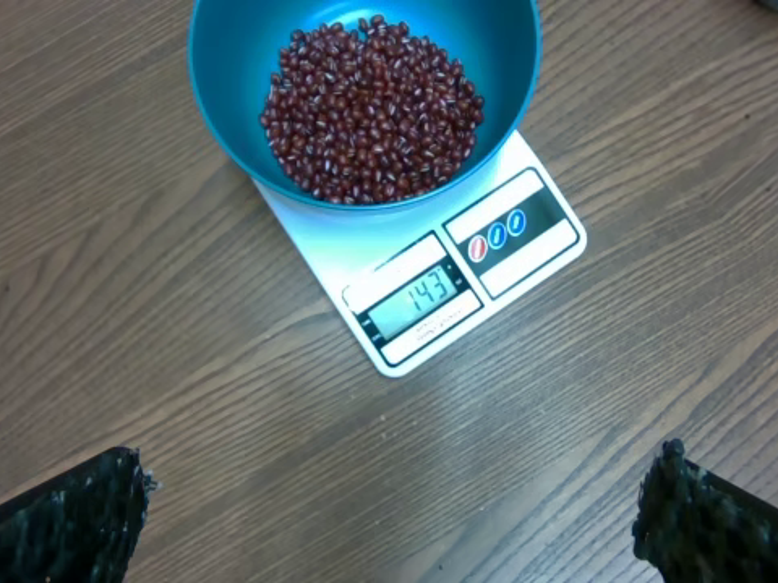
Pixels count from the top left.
how to center the jaws on the blue bowl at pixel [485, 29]? left or right, up or down, how much
In centimeters, please. Just the number. Use signs: + is right and down.
4.6, -7.5

What's the straight-line gap from fingertip to the white scale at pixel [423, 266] in centimeters? Just the number.
22.6

